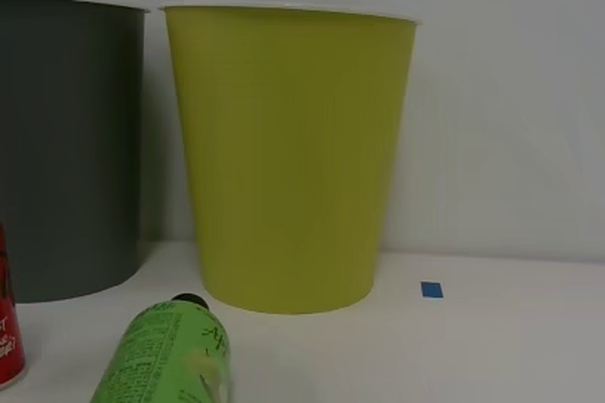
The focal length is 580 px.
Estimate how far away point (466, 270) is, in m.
0.605
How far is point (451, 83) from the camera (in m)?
0.581
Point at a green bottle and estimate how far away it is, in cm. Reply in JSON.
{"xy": [168, 390], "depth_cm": 25.2}
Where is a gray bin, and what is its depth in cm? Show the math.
Location: (67, 97)
Endpoints: (68, 0), (68, 297)
Size in the image = 297 − 0 = 297 px
True size ≈ 22.7 cm
Depth = focal length × true size ÷ size in the image = 580 × 22.7 ÷ 297 = 44.3 cm
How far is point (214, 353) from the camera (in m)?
0.309
